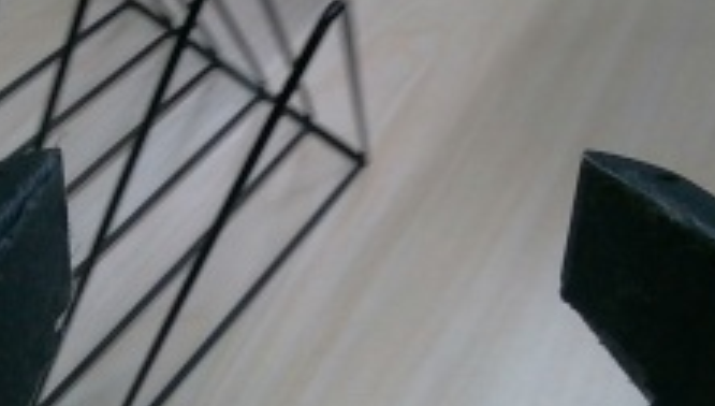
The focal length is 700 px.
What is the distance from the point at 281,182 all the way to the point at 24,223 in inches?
10.42

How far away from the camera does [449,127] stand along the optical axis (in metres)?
0.380

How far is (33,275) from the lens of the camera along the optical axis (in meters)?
0.079

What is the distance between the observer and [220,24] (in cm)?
38.1

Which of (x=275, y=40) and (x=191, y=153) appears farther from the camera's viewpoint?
(x=275, y=40)

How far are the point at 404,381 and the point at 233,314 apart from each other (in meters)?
0.078

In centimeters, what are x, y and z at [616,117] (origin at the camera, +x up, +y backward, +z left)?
(4.9, -41.3, -14.3)

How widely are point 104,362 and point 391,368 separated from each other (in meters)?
0.120

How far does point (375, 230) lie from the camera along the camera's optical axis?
339 millimetres

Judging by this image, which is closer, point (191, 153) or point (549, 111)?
point (191, 153)

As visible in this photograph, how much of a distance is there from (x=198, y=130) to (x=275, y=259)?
7.9 centimetres

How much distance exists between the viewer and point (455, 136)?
1.241ft

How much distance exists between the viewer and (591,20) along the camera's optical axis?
1.476 feet

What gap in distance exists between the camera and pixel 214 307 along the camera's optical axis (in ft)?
0.989

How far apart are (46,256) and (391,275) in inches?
10.04

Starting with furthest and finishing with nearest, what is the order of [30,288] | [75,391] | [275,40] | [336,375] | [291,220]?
[275,40], [291,220], [336,375], [75,391], [30,288]

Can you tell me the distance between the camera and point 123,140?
0.326m

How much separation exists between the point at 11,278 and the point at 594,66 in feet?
1.337

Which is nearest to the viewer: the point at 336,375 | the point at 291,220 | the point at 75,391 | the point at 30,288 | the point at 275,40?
the point at 30,288

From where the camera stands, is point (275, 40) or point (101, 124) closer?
point (101, 124)

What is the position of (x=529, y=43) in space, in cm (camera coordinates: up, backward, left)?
(9.5, -42.8, -10.1)

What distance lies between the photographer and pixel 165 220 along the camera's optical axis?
1.032 ft

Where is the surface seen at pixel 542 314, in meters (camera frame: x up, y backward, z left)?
(-0.050, -0.340, -0.083)
